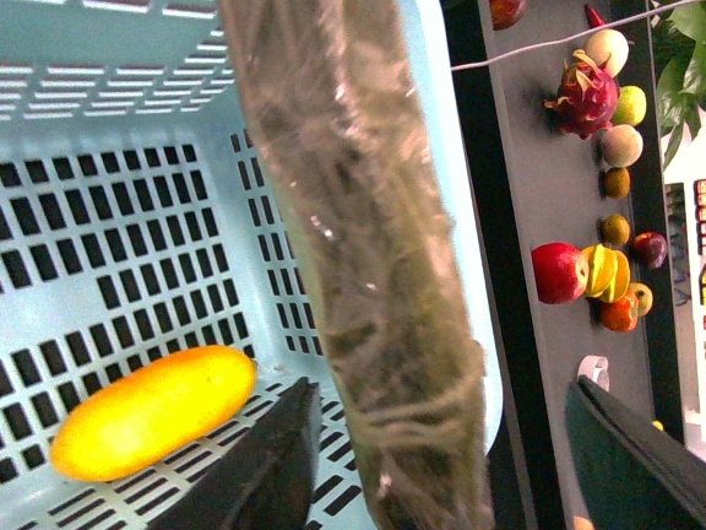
How broad is the mango @ (153, 411)?
a. 5.6 cm b. 12.2 cm
a

